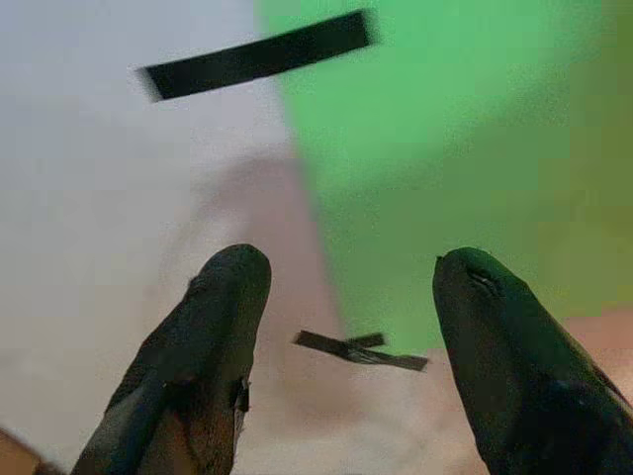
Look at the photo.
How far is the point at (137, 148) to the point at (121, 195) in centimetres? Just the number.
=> 2.8
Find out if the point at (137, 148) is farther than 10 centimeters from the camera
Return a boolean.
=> true
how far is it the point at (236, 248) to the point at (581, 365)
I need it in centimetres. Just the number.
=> 7.2
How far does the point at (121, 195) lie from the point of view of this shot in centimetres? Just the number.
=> 20.6
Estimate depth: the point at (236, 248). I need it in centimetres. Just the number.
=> 9.7
